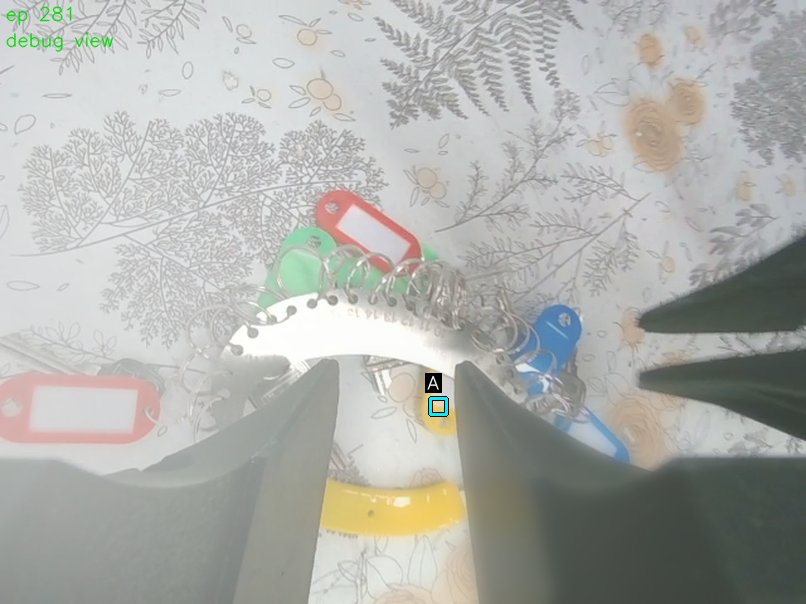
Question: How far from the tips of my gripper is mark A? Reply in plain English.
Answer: roughly 61 millimeters

